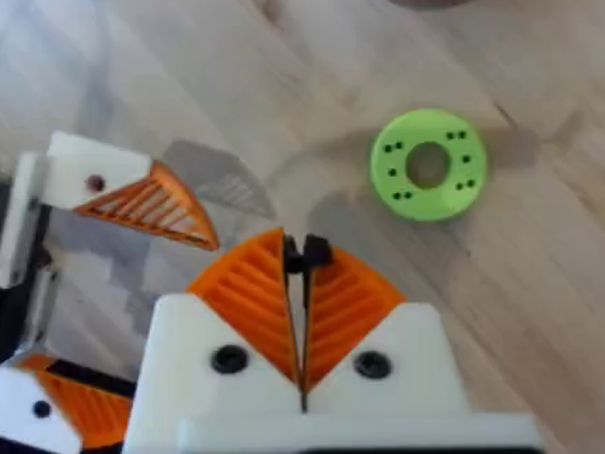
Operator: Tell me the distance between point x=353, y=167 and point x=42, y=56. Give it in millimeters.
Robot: 281 mm or so.
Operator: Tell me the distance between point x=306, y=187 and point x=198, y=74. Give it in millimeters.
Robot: 129 mm or so.
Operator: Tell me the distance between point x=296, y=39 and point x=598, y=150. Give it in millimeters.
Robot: 255 mm or so.
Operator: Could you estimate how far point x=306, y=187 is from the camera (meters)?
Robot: 0.431 m, roughly.
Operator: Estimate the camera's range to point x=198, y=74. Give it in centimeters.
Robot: The camera is 42.3 cm from point x=198, y=74.
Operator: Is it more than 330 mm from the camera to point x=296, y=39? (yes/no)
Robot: Yes
